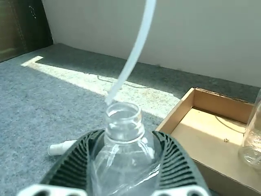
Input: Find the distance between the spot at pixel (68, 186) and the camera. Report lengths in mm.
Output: 78mm
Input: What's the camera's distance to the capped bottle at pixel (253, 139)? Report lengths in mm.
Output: 278mm
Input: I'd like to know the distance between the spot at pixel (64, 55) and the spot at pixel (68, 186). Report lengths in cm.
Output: 60.4cm
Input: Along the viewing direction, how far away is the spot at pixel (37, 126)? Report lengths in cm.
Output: 33.0cm
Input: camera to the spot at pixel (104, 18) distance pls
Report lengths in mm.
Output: 540mm
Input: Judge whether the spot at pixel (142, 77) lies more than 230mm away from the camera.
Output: Yep
